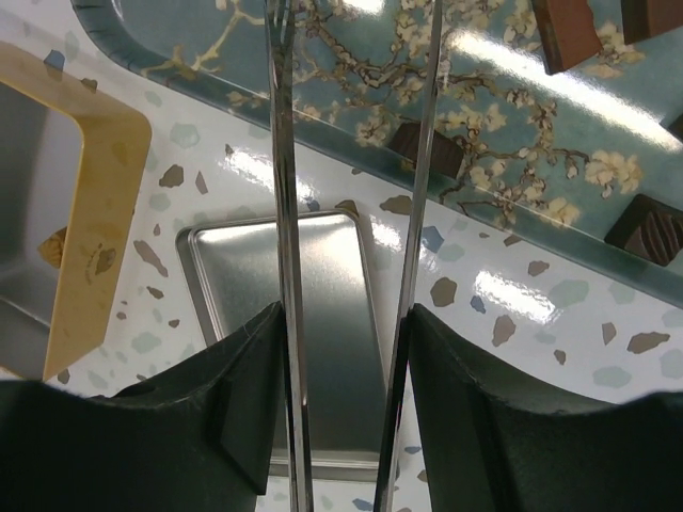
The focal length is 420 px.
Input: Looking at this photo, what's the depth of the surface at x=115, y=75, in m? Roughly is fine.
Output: 0.24m.
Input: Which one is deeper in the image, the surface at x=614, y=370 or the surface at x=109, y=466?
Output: The surface at x=614, y=370.
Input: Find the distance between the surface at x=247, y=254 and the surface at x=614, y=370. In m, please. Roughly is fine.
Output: 0.22m.
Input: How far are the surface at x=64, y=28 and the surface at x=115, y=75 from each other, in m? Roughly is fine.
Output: 0.04m.
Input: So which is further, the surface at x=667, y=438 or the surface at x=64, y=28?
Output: The surface at x=64, y=28.
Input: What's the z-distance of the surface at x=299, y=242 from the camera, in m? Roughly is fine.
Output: 0.25m.
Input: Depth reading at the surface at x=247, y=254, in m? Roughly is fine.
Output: 0.26m.
